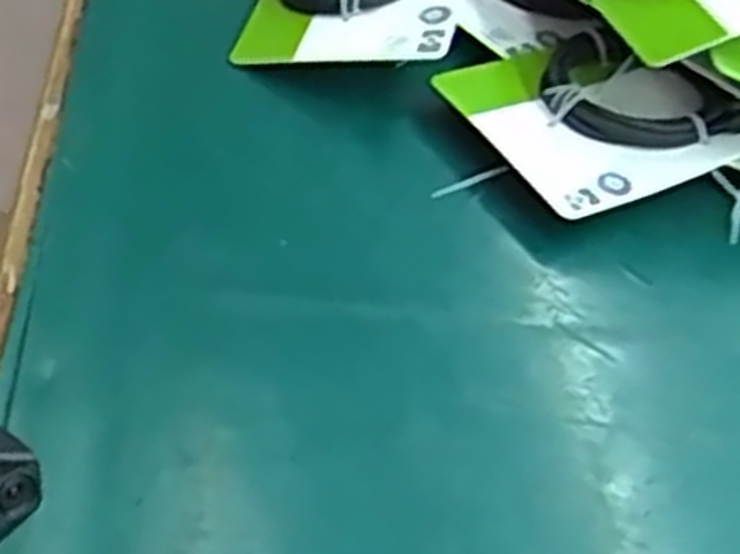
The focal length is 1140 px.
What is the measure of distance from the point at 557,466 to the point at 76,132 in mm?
241

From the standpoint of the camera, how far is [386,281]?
447 mm

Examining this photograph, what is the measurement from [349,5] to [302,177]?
0.318ft

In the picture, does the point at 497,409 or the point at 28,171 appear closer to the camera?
the point at 497,409

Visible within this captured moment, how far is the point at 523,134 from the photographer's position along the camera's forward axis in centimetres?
50.9

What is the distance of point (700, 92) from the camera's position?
52.1 centimetres

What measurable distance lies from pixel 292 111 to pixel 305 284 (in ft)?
0.369

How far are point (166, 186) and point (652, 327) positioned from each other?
19.6 cm

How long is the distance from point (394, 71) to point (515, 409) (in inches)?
7.34

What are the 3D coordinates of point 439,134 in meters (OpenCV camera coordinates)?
(0.029, -0.063, 0.516)

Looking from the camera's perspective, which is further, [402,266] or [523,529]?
[402,266]

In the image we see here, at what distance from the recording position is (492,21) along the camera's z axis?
0.570 m

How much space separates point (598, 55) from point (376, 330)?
197 mm

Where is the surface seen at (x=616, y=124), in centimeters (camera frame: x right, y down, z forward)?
(10.2, -6.4, 50.4)

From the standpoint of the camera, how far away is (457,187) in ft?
1.621

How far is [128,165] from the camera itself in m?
0.465

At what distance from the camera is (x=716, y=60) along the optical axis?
489 millimetres

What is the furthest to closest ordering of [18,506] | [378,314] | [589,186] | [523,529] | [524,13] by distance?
[524,13], [589,186], [378,314], [523,529], [18,506]

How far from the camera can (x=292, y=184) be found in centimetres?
48.0

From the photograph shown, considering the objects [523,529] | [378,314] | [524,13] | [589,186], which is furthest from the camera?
[524,13]

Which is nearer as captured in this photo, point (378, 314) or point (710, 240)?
point (378, 314)

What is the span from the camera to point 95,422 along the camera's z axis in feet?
1.235

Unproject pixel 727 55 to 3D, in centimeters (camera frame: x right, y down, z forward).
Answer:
(14.1, -8.9, 48.9)
